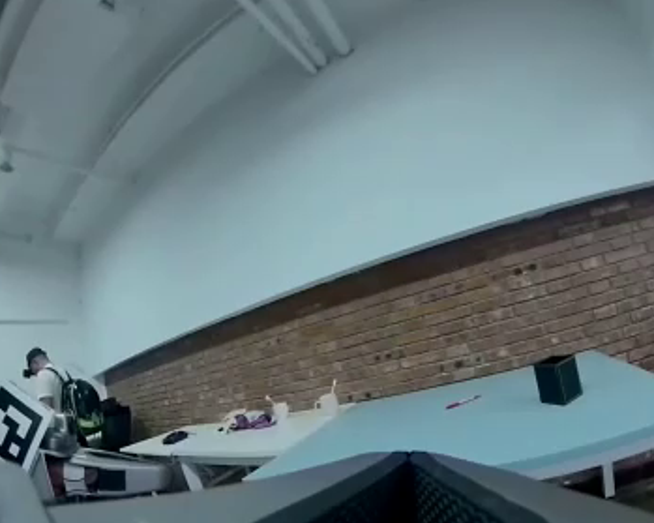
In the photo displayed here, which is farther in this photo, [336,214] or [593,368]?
[336,214]

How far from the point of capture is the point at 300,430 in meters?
1.06

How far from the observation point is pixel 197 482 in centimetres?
118.1

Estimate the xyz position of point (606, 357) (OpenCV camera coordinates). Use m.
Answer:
(0.966, 0.306, 0.642)

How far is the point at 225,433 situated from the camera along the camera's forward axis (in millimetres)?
1331

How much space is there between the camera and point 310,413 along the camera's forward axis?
4.393 ft

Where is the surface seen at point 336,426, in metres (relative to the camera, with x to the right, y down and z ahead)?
(0.009, 0.624, 0.982)

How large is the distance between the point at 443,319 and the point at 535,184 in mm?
710

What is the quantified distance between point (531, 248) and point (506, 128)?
0.55 metres

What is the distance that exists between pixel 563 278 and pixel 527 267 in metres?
0.17

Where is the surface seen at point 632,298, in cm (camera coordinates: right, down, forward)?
(124.9, 9.8, 73.9)

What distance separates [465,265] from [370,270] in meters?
0.47

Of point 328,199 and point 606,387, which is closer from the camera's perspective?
point 606,387

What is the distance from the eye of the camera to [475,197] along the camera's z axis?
107.3cm

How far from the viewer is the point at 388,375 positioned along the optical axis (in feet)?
4.12

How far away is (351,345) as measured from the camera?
138.3cm

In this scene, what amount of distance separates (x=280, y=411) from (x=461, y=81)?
186.8cm

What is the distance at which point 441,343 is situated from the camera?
1.16 meters

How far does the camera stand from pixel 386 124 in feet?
4.42

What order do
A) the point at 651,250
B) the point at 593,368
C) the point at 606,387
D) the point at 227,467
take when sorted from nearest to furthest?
the point at 606,387 → the point at 593,368 → the point at 651,250 → the point at 227,467

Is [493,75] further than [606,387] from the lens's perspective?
Yes

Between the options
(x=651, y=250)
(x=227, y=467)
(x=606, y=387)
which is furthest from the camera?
(x=227, y=467)

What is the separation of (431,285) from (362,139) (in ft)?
2.62
